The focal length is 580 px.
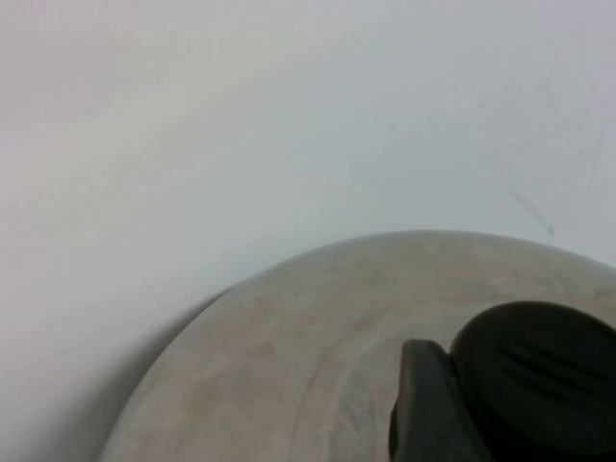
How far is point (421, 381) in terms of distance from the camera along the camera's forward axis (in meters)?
0.093

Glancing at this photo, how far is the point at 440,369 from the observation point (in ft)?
0.316

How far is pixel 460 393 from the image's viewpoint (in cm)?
9.0

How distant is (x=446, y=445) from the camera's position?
7.6 cm

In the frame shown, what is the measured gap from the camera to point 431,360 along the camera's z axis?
10.0cm

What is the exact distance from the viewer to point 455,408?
0.279 feet

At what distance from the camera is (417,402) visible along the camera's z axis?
0.284ft

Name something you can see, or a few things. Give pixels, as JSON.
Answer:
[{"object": "knob", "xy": [539, 375]}, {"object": "lid", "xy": [288, 356]}]

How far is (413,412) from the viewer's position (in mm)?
84
